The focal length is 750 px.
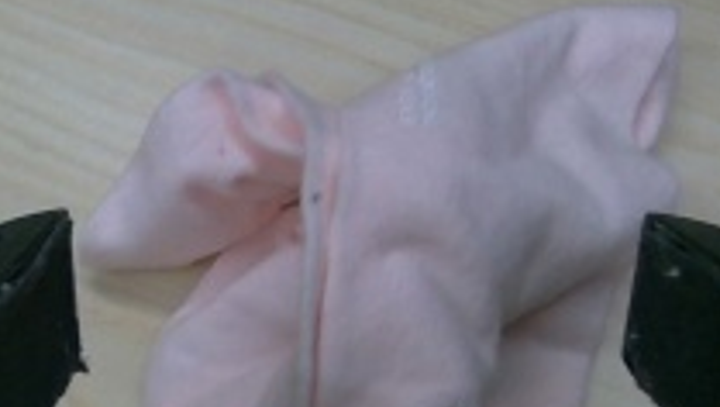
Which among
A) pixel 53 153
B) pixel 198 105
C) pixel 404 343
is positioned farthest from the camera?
pixel 53 153

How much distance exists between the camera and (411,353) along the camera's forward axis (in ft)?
0.424

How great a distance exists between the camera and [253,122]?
5.99 inches

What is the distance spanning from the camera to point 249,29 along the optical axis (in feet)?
0.713

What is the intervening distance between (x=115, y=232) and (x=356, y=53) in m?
0.086

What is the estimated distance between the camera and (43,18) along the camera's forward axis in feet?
0.714

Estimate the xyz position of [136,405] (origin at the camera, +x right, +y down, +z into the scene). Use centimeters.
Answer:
(-5.4, 4.8, 17.4)

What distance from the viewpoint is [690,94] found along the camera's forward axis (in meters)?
0.211

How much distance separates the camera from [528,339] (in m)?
0.176

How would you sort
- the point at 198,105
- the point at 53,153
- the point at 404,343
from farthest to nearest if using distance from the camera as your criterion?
the point at 53,153 → the point at 198,105 → the point at 404,343

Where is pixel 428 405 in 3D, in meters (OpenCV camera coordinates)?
(0.011, 0.034, 0.127)

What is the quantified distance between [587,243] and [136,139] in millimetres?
119

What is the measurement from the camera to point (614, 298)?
183 mm

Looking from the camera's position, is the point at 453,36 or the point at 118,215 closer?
the point at 118,215

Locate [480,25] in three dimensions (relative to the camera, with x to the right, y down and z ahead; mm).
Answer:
(34, -51, 218)

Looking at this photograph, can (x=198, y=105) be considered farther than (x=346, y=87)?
No

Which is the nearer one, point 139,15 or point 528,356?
point 528,356

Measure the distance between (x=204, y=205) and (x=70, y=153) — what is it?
0.061 meters

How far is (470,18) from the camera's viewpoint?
0.219m

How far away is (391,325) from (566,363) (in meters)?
0.063

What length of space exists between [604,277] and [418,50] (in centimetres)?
8.2

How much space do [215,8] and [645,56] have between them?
0.119 m

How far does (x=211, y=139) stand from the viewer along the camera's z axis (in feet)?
0.513
